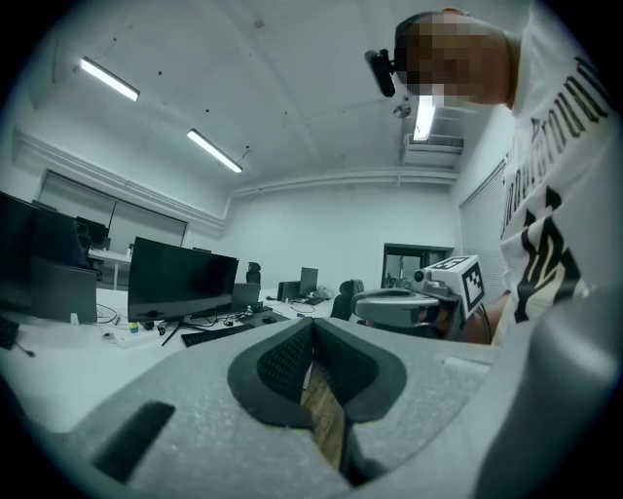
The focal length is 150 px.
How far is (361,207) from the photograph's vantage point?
2583 millimetres

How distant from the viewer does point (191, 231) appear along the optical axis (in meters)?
3.10

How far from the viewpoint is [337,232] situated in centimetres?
263.9

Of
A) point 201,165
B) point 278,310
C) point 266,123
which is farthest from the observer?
point 201,165

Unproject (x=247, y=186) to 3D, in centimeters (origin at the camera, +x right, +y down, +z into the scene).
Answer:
(-166.0, -154.4, 347.1)

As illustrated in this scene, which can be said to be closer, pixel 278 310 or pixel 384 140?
pixel 278 310

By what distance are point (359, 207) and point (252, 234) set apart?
2.43 metres

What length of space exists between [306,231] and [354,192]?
3.979 ft

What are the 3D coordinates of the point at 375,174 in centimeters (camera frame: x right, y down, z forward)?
(106.1, -120.2, 222.2)

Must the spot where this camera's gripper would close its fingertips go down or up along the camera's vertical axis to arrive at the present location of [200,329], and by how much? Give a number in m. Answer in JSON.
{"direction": "down", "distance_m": 0.434}

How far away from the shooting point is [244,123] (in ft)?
6.67

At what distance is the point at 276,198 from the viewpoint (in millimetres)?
3284

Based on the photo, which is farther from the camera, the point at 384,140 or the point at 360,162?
the point at 360,162

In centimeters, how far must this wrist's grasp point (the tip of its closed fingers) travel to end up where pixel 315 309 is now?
168.1

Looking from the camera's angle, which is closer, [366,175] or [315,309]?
[315,309]

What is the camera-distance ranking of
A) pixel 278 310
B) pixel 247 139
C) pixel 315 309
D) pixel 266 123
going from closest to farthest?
pixel 278 310 < pixel 315 309 < pixel 266 123 < pixel 247 139

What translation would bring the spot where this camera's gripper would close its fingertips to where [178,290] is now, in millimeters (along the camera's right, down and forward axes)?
(-666, 167, 452)

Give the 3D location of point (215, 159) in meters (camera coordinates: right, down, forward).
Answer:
(-2.310, -2.087, 2.852)

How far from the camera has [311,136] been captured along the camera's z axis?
7.522ft

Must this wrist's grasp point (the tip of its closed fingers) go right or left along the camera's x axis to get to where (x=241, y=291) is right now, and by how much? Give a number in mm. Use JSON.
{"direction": "left", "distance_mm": 588}

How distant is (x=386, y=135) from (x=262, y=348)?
3.04 meters

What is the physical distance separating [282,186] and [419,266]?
316.1 cm

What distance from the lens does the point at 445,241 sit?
6.434 feet

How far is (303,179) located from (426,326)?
3.00 metres

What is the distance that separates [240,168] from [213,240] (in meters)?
2.23

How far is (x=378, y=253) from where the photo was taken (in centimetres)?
232.4

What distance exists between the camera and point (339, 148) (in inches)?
98.34
